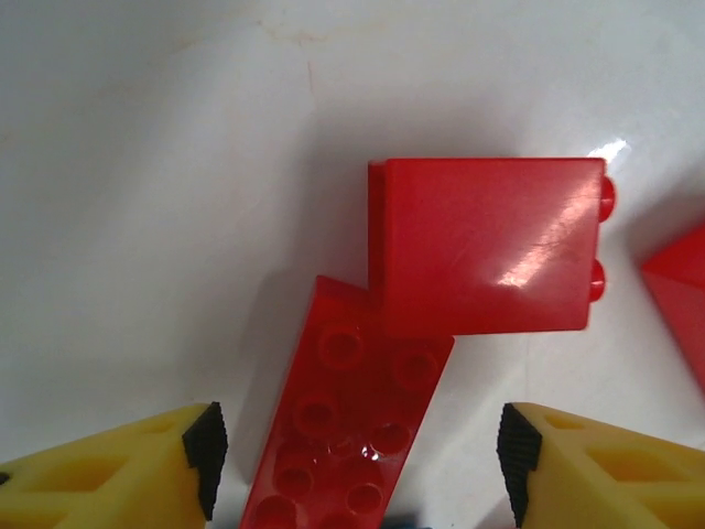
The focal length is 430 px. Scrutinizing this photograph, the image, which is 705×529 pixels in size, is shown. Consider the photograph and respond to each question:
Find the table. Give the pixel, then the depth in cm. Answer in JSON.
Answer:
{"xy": [133, 166], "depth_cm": 9.8}

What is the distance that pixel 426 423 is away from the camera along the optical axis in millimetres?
118

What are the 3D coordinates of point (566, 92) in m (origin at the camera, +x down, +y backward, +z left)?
(-0.040, -0.101, -0.050)

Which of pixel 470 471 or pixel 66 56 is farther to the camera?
pixel 470 471

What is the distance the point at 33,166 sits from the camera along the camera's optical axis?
0.097 m

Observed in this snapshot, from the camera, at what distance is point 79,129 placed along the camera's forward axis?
9.6 centimetres

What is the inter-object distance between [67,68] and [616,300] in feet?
0.468

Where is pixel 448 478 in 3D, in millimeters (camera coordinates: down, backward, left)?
(61, -122, -27)

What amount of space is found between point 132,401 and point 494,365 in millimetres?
95

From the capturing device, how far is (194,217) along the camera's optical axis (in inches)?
4.00

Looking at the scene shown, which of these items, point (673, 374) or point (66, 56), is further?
point (673, 374)

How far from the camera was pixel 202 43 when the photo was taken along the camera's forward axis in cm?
9.3

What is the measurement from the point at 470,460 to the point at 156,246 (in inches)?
3.99

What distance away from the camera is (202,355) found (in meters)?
0.109

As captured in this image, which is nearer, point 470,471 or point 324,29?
point 324,29

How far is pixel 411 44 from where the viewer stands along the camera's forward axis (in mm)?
96

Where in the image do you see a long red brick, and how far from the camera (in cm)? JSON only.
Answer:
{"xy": [349, 435], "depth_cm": 9.6}

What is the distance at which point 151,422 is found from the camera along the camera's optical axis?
0.081 m

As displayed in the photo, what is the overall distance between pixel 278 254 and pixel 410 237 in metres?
0.041
